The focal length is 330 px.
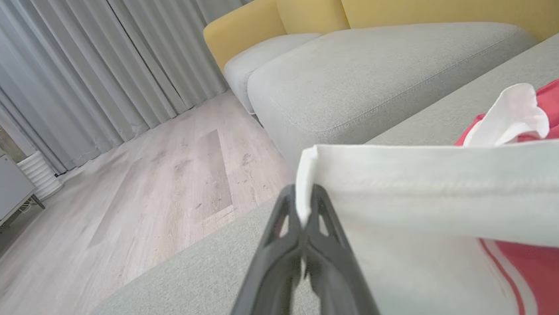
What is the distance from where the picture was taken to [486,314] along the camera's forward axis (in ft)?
0.369

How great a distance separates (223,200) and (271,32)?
6.105 ft

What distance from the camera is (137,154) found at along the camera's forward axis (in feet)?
9.302

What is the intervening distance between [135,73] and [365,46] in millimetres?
3089

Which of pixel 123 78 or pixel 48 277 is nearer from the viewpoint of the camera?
pixel 48 277

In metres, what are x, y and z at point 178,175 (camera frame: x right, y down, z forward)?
(-0.563, 0.104, 1.860)

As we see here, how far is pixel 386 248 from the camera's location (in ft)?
0.352

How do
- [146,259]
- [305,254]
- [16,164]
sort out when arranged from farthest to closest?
[16,164]
[146,259]
[305,254]

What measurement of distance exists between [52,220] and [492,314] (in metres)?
2.646

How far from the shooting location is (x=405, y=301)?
111 mm

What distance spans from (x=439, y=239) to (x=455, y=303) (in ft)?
0.081

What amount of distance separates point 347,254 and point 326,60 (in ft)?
3.155

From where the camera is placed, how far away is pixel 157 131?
129.71 inches

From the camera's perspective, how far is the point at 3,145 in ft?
9.202

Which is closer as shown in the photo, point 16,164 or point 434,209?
point 434,209

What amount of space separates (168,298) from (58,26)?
12.222 ft

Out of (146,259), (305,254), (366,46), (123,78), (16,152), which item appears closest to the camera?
(305,254)

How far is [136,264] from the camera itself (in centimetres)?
121.2

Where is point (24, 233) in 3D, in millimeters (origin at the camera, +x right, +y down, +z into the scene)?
(-1716, 514, 2226)

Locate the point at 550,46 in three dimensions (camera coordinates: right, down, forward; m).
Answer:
(0.388, -0.161, 0.431)

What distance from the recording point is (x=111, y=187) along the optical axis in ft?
7.504

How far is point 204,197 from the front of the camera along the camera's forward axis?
4.760ft

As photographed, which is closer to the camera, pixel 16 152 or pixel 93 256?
pixel 93 256
